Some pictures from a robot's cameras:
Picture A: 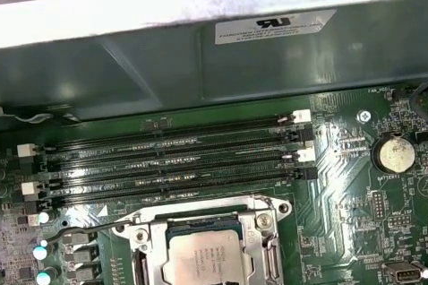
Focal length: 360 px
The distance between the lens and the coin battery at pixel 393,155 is 197 mm.
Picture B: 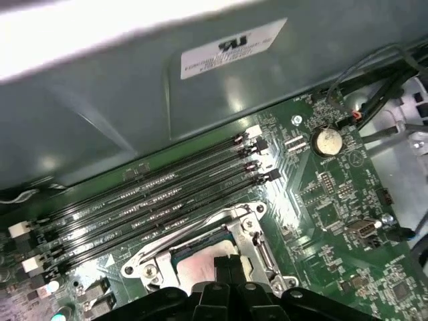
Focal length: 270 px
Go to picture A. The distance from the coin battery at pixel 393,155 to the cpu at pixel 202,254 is 120 mm.
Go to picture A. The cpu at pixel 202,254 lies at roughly 196 mm from the camera.
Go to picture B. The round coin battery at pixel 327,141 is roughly 22 mm across.
